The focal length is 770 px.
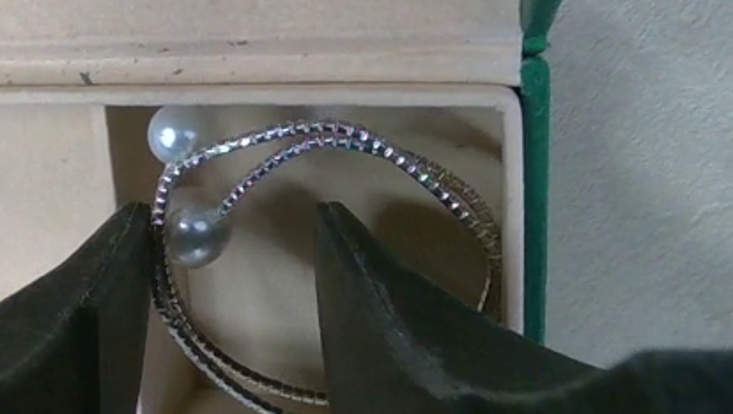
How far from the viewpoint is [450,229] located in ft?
0.532

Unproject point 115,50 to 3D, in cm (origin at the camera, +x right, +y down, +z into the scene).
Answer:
(-3.8, -2.3, 11.0)

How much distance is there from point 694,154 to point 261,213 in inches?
3.45

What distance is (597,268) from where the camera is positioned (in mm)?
171

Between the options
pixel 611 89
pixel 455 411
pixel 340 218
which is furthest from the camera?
pixel 611 89

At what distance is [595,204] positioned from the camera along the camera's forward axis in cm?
16.7

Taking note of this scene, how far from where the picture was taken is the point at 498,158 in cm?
15.3

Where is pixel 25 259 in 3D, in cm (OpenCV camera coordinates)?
(-8.6, 1.4, 18.4)

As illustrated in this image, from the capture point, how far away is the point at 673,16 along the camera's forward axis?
0.155m

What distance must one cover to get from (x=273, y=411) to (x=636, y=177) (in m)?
0.087

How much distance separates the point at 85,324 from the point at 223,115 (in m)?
0.062

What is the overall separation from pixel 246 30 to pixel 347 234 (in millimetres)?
36

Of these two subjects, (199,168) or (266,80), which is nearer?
(266,80)

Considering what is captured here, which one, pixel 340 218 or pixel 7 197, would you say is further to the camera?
pixel 7 197

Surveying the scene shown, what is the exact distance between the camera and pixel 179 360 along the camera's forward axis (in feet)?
0.527

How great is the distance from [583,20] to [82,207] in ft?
0.388

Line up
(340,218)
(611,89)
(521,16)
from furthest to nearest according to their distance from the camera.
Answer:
(611,89) → (340,218) → (521,16)

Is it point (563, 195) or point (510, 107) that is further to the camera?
point (563, 195)

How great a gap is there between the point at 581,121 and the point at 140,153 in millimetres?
88

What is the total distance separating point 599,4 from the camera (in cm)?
15.6

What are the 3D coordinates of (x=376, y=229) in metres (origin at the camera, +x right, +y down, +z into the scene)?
(0.001, 0.004, 0.165)

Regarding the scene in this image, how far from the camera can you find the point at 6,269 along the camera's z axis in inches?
7.32

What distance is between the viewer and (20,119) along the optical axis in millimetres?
173
